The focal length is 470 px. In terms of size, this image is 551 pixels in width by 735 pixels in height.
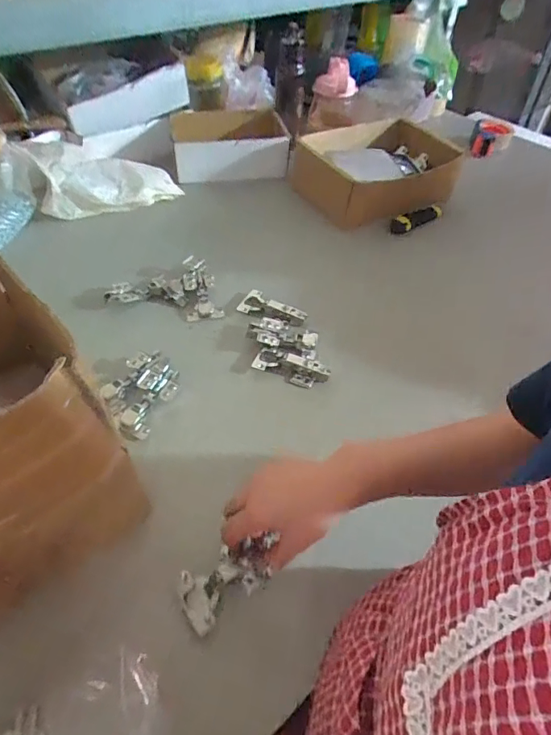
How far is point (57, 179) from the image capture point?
86.4 centimetres

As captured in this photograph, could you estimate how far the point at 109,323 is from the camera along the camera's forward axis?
723 mm

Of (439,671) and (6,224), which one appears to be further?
(6,224)

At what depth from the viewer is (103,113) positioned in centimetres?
102.3

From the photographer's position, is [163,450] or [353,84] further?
[353,84]

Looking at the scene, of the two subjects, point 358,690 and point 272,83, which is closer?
point 358,690

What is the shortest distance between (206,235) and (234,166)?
0.782ft

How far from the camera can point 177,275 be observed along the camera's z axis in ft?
2.591

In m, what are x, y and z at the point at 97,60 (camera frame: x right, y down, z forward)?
(-0.395, -0.682, 1.043)

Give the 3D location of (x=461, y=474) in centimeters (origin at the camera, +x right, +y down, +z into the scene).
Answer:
(16.7, 9.6, 42.1)

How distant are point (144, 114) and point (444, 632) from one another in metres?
1.173

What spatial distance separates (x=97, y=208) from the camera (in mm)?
925

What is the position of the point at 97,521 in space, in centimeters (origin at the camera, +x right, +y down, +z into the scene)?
(-18.2, 15.8, 47.9)

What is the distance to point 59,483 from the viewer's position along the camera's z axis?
1.206ft

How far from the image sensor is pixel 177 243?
938 millimetres

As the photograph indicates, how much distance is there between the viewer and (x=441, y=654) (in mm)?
214

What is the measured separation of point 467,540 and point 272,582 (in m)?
0.292

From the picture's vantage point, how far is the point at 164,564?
1.585 ft

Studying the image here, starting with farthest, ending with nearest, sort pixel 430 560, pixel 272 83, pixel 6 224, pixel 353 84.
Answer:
pixel 272 83
pixel 353 84
pixel 6 224
pixel 430 560

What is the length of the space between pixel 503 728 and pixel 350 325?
46.80 inches

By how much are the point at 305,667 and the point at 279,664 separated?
2.6 centimetres

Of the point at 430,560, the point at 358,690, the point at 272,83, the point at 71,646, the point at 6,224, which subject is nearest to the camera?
the point at 430,560

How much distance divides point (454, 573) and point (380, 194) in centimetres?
92.6
